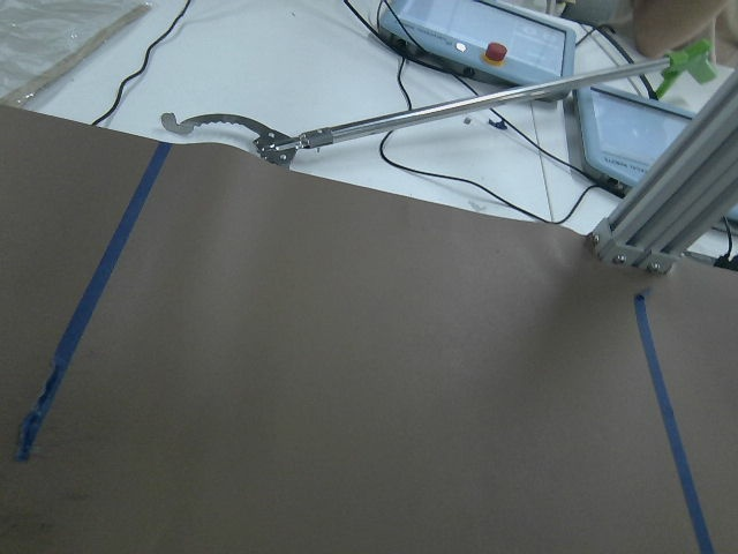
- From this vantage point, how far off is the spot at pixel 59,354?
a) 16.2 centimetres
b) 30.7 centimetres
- b
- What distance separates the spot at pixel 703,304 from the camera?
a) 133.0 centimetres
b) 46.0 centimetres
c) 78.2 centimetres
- b
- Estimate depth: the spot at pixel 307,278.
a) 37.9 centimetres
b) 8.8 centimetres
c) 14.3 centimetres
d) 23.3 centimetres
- a
